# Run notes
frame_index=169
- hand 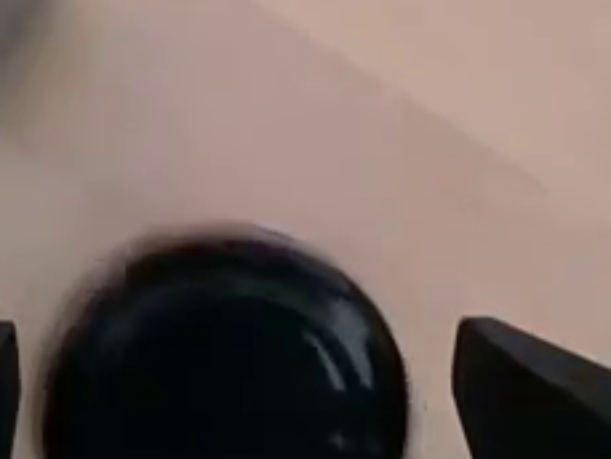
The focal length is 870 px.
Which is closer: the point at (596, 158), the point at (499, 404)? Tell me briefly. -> That's the point at (499, 404).
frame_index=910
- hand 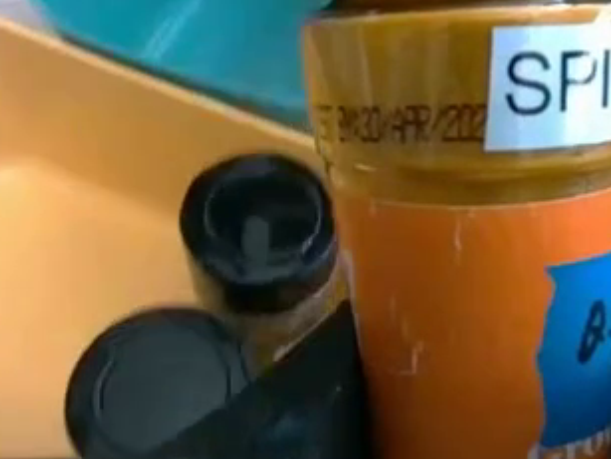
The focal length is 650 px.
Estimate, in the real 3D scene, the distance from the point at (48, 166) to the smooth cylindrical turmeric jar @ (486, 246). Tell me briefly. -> Around 27.6 cm, point to point.
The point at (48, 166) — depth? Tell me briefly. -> I'd say 30.9 cm.
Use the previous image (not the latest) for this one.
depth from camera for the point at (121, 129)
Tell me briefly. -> It's about 21.0 cm away.
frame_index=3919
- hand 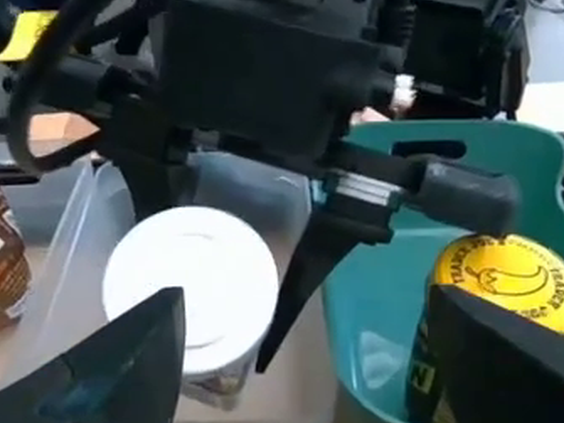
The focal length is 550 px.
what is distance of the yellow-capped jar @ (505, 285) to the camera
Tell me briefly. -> 18.6 cm, roughly.
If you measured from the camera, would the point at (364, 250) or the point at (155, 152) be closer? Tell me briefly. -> That would be the point at (155, 152).
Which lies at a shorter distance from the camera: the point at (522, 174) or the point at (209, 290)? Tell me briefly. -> The closer one is the point at (209, 290).
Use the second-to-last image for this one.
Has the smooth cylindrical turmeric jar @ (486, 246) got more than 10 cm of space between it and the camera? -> No
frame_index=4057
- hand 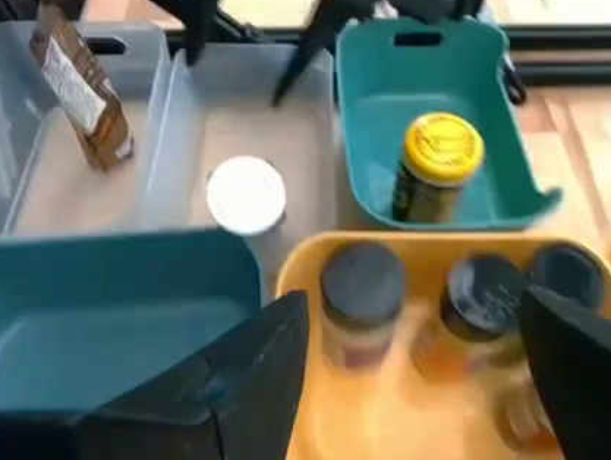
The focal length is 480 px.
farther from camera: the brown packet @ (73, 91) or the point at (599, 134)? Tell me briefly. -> Probably the point at (599, 134).
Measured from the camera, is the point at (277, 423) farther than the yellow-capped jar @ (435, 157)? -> No
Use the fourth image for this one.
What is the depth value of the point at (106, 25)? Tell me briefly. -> Roughly 41.4 cm from the viewpoint.
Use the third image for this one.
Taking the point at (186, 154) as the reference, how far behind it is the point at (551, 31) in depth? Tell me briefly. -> 237.8 cm more distance.
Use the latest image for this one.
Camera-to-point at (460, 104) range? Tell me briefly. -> Maybe 44.1 cm.
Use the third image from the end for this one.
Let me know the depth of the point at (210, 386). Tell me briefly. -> Somewhere near 17.0 cm.
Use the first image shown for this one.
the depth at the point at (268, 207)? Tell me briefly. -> About 21.5 cm from the camera.
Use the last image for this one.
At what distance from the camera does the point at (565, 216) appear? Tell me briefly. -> 38.7 cm from the camera.
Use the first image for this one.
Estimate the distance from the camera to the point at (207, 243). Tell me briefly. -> Estimated at 21.0 cm.
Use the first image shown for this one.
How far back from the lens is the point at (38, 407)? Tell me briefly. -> It's 20.6 cm away.
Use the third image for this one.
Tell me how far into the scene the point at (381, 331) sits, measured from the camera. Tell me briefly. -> Its depth is about 31.5 cm.
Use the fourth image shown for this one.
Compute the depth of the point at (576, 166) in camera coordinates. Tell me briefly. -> Approximately 40.8 cm.
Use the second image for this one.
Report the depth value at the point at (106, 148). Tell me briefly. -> The point at (106, 148) sits about 29.0 cm away.
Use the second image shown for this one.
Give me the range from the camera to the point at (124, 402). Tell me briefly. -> Around 16.7 cm.
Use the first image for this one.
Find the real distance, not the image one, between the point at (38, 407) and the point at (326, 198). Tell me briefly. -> I'd say 8.6 cm.
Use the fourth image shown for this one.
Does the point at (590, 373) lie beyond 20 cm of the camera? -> No
